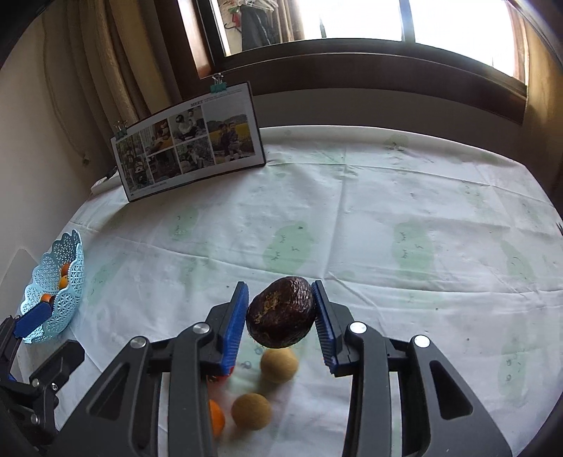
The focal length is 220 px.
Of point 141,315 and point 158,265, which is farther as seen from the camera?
point 158,265

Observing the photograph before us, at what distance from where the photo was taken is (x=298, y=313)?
0.097 meters

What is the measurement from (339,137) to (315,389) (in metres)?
0.365

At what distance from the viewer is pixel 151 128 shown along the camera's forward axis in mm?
301

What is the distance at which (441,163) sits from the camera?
26.3cm

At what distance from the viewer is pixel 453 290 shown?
139mm

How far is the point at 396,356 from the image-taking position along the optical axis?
0.065 m

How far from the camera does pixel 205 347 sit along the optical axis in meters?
0.069

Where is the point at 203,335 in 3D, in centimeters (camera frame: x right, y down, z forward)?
(-2.9, 3.9, 7.2)

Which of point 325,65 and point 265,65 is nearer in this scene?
point 325,65

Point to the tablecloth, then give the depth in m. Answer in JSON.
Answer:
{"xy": [387, 229], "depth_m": 0.201}

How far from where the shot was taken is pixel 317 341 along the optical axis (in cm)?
14.3

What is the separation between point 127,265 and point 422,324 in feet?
1.088

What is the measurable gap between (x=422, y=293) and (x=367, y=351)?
4.77 inches

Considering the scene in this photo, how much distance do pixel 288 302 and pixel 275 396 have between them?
0.082 meters

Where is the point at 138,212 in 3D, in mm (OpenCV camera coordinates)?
(-252, -35, 326)

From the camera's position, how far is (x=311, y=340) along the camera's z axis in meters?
0.144

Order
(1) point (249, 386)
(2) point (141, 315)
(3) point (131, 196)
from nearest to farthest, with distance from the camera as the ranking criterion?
(1) point (249, 386)
(2) point (141, 315)
(3) point (131, 196)

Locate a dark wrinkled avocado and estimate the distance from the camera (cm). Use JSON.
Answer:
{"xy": [282, 316], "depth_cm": 9.6}
